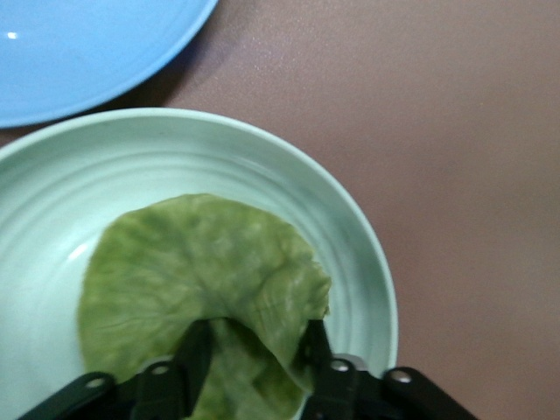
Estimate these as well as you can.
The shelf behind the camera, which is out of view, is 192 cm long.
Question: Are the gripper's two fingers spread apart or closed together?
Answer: The gripper's two fingers are spread apart.

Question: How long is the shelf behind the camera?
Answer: The shelf behind the camera is 192 cm long.

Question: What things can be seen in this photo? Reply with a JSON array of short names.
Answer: ["green leaf", "mint green plate", "blue plate", "black gripper fingers", "brown table surface"]

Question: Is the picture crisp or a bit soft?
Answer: The picture is a bit soft and grainy.

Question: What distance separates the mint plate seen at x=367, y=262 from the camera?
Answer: 162 millimetres

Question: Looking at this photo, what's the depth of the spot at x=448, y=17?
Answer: 183 millimetres

